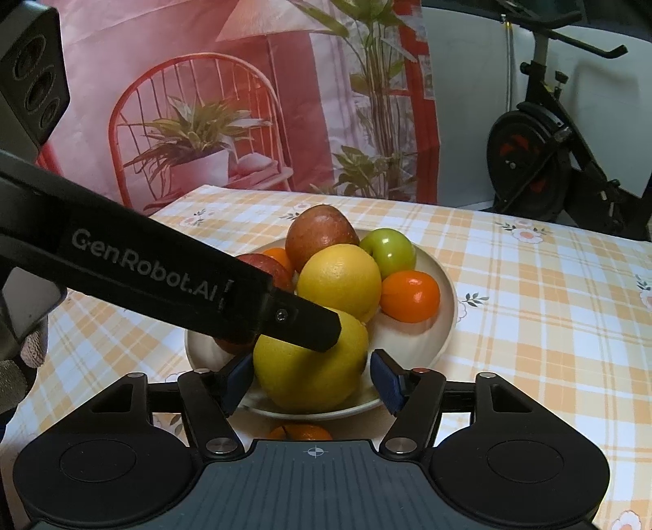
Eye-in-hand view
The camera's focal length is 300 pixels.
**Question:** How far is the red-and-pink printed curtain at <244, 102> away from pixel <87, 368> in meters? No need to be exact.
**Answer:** 0.62 metres

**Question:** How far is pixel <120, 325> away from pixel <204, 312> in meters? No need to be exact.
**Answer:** 0.28 metres

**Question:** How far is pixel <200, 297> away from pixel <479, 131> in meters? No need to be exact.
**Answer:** 1.52 metres

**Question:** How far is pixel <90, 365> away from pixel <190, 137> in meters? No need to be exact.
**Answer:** 0.54 metres

